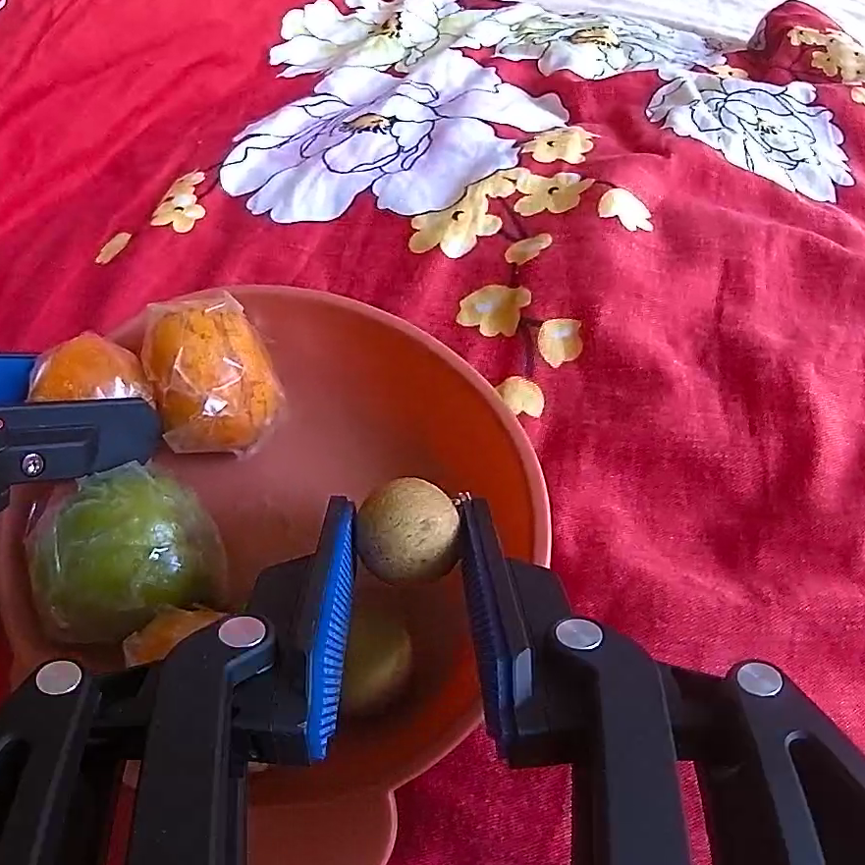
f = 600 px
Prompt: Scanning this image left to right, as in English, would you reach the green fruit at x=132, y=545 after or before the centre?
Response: Before

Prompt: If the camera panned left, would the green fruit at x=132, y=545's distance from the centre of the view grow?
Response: No

